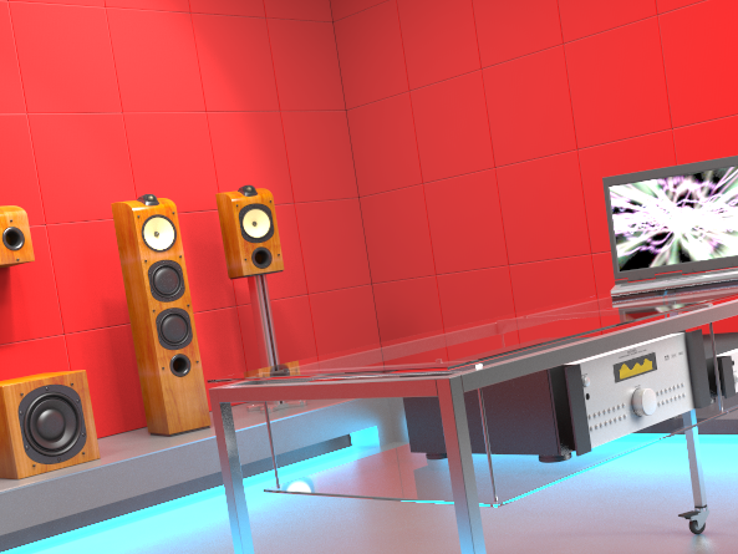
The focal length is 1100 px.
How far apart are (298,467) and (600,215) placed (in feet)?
6.06

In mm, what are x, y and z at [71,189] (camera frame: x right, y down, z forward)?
(-1366, -399, 5077)

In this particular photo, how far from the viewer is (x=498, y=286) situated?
574cm

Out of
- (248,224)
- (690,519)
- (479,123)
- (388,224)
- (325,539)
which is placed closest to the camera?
(690,519)

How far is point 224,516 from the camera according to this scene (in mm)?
4101

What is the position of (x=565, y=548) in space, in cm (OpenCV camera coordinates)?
(54, 75, 300)

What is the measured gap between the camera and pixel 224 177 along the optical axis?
571 centimetres

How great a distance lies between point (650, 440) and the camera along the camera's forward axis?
1.87 m

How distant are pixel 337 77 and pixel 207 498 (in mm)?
2798

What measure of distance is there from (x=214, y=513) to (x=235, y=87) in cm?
251

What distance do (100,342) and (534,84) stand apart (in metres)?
2.42

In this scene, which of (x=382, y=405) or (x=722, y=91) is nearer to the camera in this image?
(x=722, y=91)

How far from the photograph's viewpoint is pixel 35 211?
16.2ft

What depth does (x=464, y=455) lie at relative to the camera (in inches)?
59.0

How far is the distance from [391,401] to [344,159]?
167 centimetres

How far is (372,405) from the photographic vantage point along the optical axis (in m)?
5.19

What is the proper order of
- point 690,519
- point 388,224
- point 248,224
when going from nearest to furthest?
point 690,519
point 248,224
point 388,224

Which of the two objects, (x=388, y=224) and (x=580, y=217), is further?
(x=388, y=224)

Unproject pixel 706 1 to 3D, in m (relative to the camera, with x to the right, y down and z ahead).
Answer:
(1.43, -1.16, 4.80)

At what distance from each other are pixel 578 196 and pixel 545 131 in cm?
36

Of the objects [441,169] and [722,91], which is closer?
[722,91]

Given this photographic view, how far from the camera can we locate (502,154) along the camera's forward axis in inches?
222

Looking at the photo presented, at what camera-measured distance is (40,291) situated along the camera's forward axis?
4.91 meters
